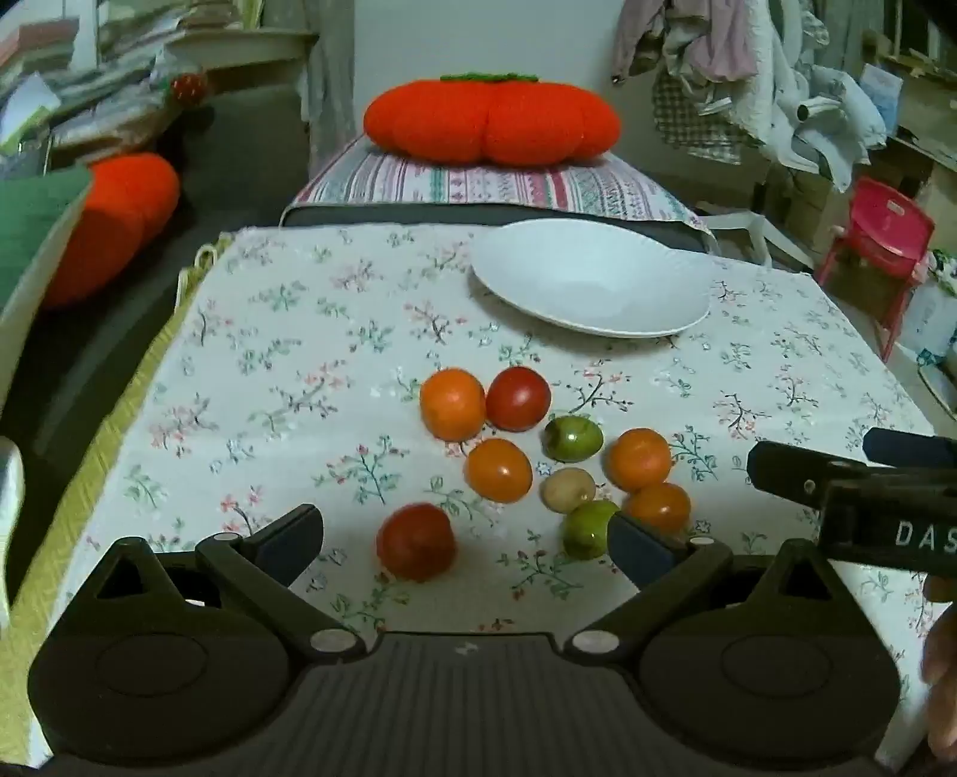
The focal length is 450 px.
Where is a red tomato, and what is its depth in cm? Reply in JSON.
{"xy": [520, 395], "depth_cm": 26.6}
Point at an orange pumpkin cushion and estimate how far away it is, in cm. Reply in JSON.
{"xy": [460, 119], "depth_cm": 44.8}
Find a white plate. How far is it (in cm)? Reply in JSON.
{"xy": [583, 276], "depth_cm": 41.4}
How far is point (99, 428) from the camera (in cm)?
26.5
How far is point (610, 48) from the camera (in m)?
1.342
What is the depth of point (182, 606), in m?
0.060
